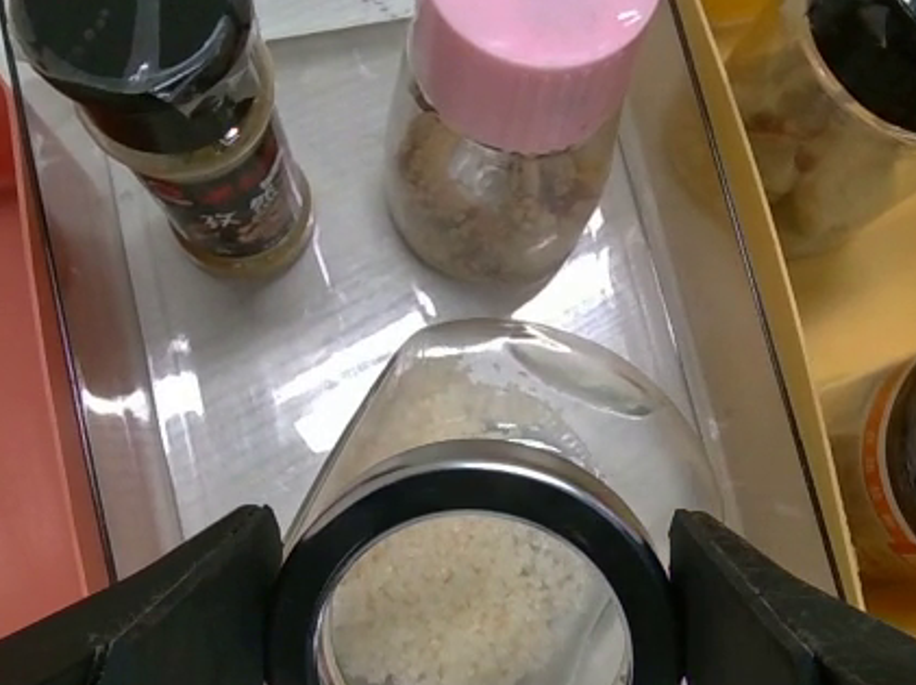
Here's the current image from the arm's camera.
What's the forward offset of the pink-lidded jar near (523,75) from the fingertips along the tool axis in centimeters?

6.4 cm

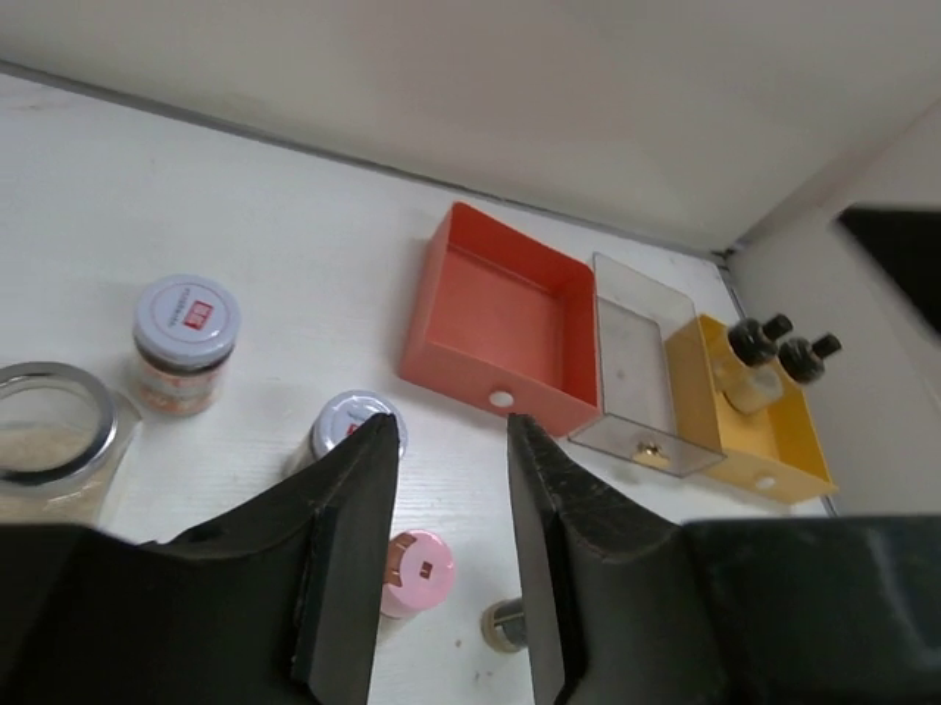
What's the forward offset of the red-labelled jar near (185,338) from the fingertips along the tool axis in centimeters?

15.0 cm

